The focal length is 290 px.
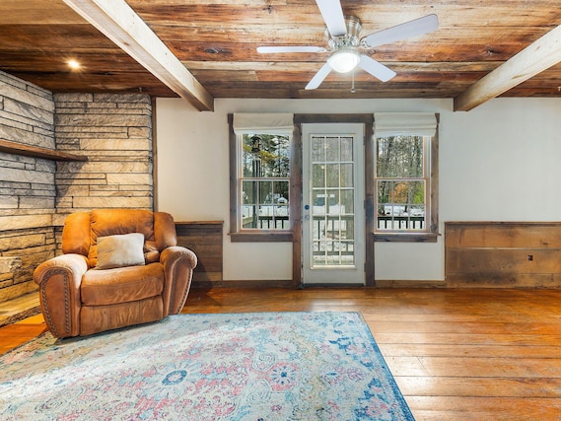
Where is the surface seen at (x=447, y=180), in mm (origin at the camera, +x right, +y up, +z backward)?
(2119, 377, -3568)

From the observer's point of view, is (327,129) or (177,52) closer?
(177,52)

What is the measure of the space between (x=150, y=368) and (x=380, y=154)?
3.27 m

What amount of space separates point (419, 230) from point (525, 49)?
2094 mm

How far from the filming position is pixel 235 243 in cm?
373

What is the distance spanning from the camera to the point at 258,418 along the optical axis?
57.8 inches

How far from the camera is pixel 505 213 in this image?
3522 mm

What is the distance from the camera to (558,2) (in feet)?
6.02

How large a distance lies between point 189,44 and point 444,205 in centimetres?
333

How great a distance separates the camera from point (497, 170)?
351 centimetres

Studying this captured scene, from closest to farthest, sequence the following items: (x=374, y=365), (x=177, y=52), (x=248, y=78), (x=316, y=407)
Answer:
(x=316, y=407)
(x=374, y=365)
(x=177, y=52)
(x=248, y=78)

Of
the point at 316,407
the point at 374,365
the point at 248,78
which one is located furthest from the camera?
the point at 248,78

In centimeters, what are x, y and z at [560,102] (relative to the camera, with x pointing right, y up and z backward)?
(350, 136, -344)

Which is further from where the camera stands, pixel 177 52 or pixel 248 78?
pixel 248 78

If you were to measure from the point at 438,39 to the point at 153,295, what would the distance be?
320cm

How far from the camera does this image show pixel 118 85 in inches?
132

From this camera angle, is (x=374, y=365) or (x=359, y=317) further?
(x=359, y=317)

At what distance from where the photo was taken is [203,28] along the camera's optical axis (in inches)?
88.3

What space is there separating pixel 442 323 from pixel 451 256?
133 cm

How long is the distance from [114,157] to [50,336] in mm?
2041

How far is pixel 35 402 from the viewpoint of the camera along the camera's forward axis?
1.66 m

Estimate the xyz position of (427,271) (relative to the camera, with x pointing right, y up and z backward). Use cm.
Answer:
(187, -77, -358)

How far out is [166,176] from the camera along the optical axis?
373 centimetres
